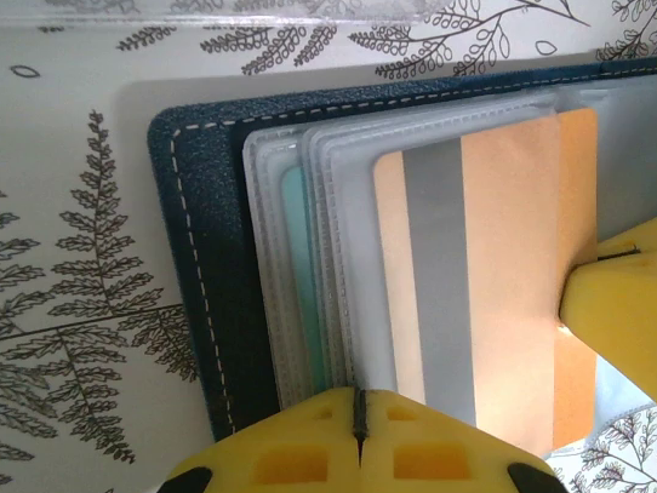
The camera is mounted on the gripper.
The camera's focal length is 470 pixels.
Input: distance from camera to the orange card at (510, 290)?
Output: As far as I can tell, the orange card at (510, 290) is 0.102 m from the camera.
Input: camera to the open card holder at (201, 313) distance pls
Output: The range from the camera to the open card holder at (201, 313) is 0.084 m.
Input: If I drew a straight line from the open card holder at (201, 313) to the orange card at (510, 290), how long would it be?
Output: The 3D distance between the open card holder at (201, 313) and the orange card at (510, 290) comes to 0.065 m.
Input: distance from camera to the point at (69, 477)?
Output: The point at (69, 477) is at a depth of 0.085 m.
